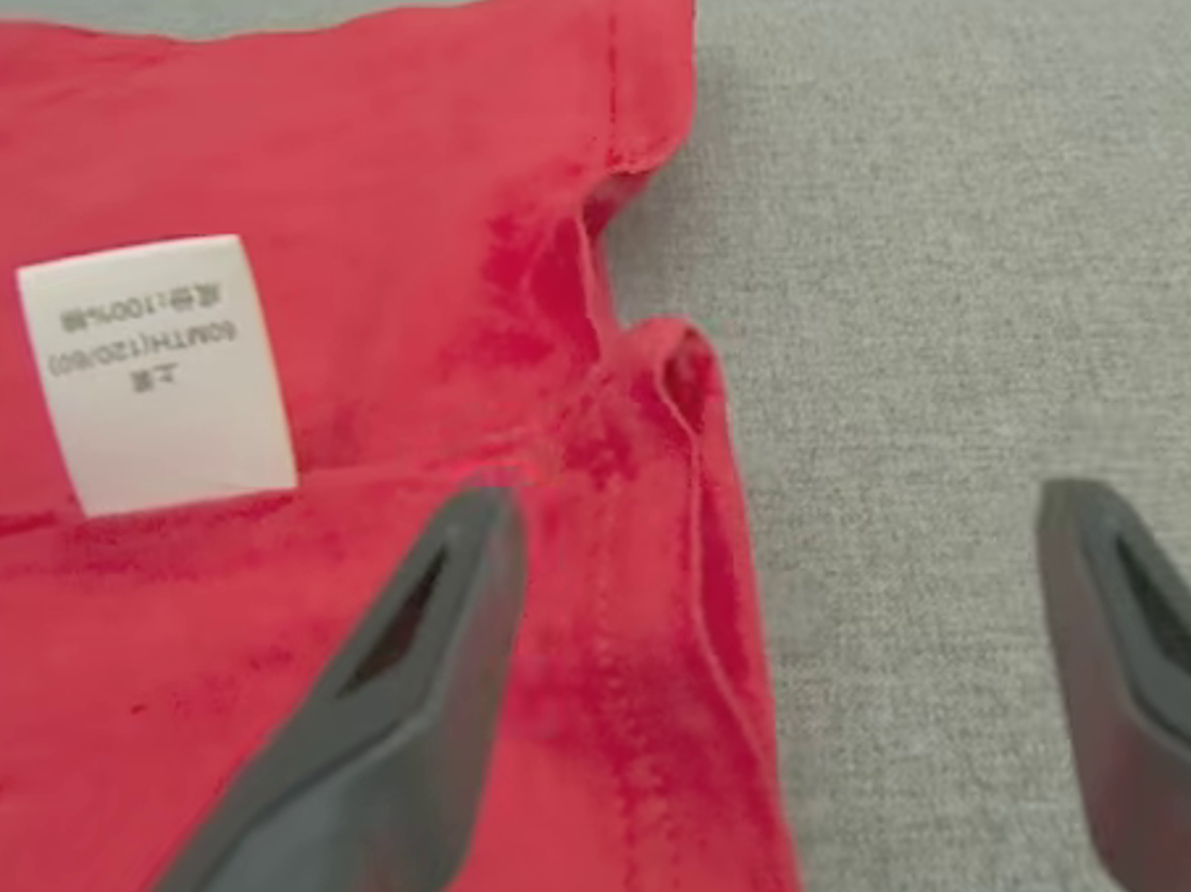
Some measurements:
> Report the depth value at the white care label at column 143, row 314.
0.156 m
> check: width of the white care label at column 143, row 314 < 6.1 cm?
yes
